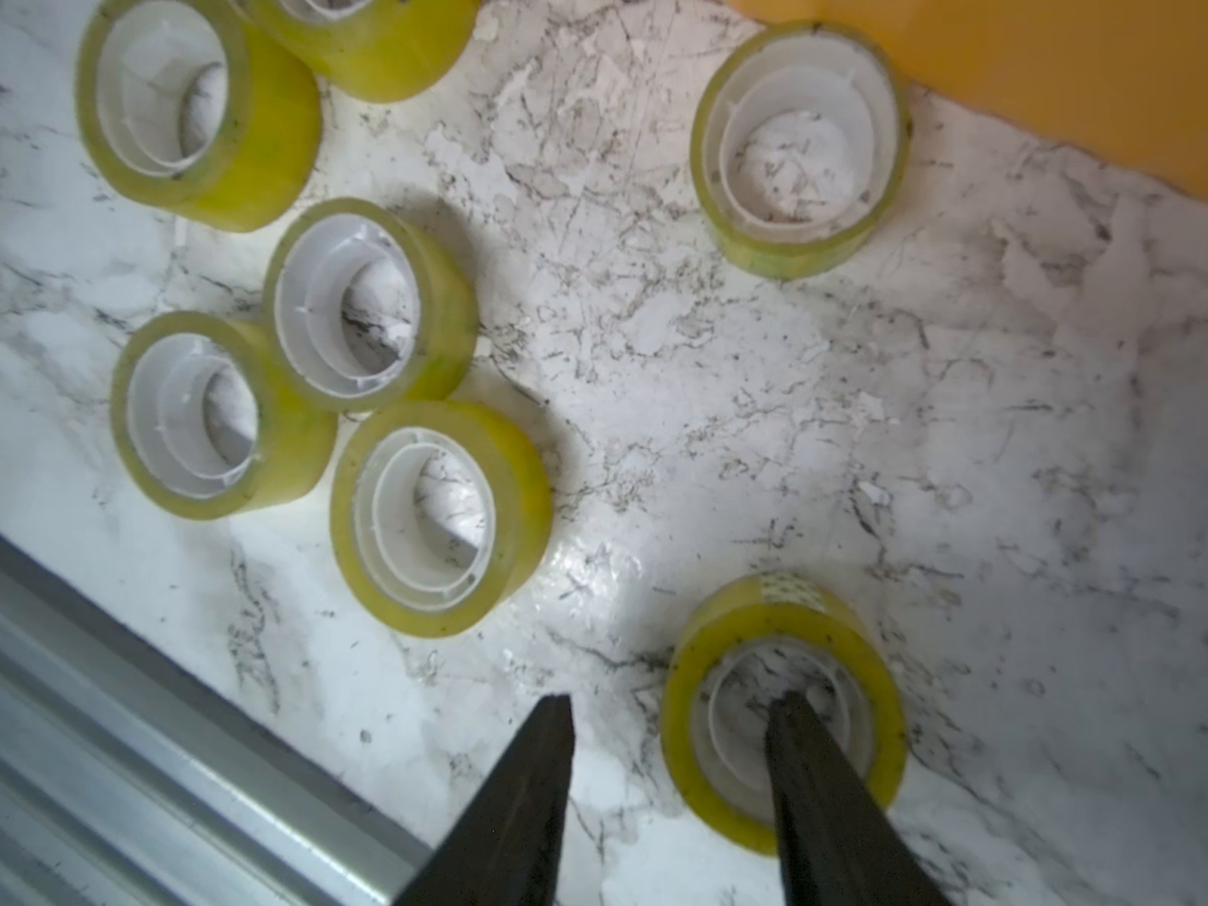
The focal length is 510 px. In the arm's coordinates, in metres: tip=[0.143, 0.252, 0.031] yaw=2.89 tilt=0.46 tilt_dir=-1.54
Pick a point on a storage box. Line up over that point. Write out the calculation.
Storage box: pixel (1141, 87)
Going straight down, the gripper lands at: (681, 715)
Error right in the picture: about 0.088 m
Error up in the picture: about 0.117 m
Picture right, in the arm's axes = (cos(yaw), sin(yaw)) = (cos(2.89), sin(2.89)) = (-0.969, 0.249)
Picture up, in the arm's axes = (-sin(yaw), cos(yaw)) = (-0.249, -0.969)
Move = error right * picture right + error up * picture up = 0.088 * (-0.969, 0.249) + 0.117 * (-0.249, -0.969) = (-0.114, -0.091) m
Goal = tip + move = (0.143, 0.252) + (-0.114, -0.091) = (0.029, 0.161) m
Length of the move = sqrt((-0.114)^2 + (-0.091)^2) = 0.146 m
Lined up already (within 0.02 m)? 0.146 >= 0.02, so no
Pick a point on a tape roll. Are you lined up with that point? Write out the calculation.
Tape roll: pixel (779, 616)
Going straight down, the gripper lands at: (681, 715)
Error right in the picture: about 0.019 m
Error up in the picture: about 0.020 m
Picture right, in the arm's axes = (cos(yaw), sin(yaw)) = (cos(2.89), sin(2.89)) = (-0.969, 0.249)
Picture up, in the arm's axes = (-sin(yaw), cos(yaw)) = (-0.249, -0.969)
Move = error right * picture right + error up * picture up = 0.019 * (-0.969, 0.249) + 0.020 * (-0.249, -0.969) = (-0.023, -0.015) m
Goal = tip + move = (0.143, 0.252) + (-0.023, -0.015) = (0.120, 0.237) m
Length of the move = sqrt((-0.023)^2 + (-0.015)^2) = 0.027 m
Lined up (within 0.02 m)? 0.027 >= 0.02, so no
